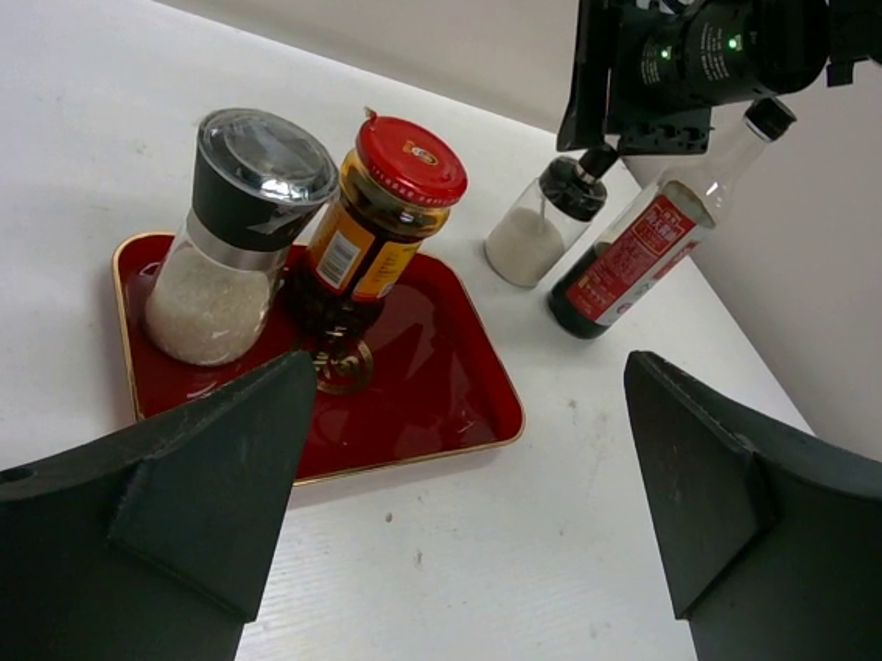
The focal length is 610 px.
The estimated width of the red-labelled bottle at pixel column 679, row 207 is 0.059m.
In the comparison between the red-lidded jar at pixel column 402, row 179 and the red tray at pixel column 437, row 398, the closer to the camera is the red-lidded jar.
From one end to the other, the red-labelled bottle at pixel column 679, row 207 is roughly 0.246m.
